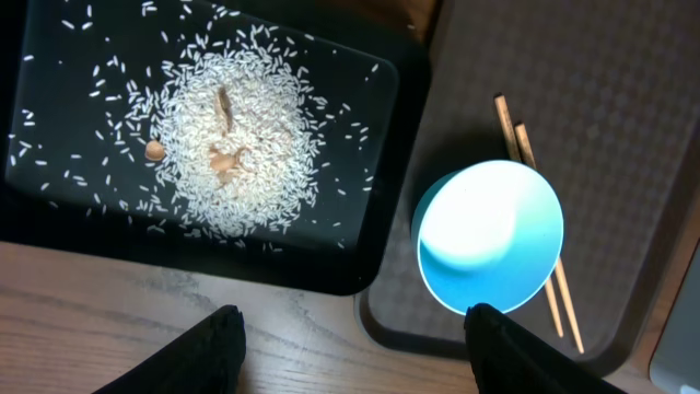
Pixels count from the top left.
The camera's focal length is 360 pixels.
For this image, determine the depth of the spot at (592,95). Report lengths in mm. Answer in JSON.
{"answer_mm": 314}
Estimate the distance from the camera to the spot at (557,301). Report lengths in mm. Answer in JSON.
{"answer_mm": 342}
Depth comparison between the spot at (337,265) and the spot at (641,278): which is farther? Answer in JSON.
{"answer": "spot at (641,278)"}
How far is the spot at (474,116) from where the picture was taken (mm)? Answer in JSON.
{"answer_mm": 295}
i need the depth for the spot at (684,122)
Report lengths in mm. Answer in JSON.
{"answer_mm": 338}
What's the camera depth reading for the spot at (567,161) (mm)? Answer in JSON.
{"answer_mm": 319}
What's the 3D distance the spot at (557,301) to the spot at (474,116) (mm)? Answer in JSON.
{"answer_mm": 200}
